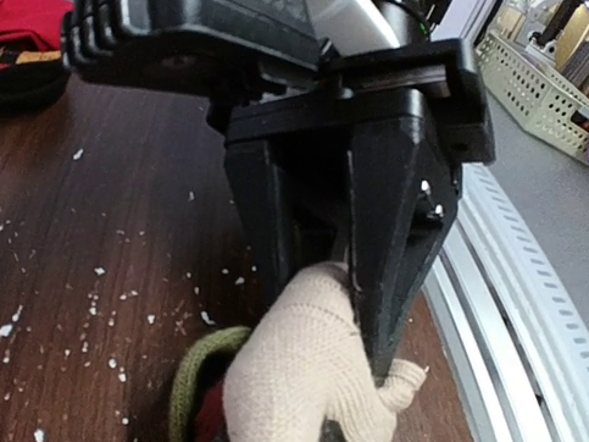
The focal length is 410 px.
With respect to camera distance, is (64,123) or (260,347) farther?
(64,123)

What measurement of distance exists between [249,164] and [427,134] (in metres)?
0.061

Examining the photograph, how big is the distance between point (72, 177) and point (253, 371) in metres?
0.143

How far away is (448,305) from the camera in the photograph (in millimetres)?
202

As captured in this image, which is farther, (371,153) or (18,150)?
(18,150)

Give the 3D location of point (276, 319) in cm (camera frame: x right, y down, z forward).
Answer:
(-0.5, 2.5, 10.3)

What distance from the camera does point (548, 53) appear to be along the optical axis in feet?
3.362

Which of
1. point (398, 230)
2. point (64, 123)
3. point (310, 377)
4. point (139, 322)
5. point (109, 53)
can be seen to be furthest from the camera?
point (64, 123)

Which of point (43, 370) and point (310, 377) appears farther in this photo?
point (43, 370)

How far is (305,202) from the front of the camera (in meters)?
0.150

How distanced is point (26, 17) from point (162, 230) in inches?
8.47

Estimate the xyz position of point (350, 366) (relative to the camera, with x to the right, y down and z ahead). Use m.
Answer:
(0.014, 0.036, 0.096)

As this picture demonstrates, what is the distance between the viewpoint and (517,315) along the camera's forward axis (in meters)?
0.213

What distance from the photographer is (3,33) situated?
0.218 metres

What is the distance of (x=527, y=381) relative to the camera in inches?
7.08

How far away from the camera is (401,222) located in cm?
10.7

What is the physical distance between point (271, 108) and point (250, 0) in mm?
69

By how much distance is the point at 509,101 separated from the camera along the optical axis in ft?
1.799

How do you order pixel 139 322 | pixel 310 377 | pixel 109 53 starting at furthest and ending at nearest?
pixel 139 322 > pixel 310 377 > pixel 109 53

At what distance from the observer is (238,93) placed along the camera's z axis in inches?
3.53

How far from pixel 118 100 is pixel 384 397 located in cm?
22.5

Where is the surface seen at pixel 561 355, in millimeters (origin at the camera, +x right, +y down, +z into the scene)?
(159, 78, 200)

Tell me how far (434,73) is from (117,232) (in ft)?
0.447
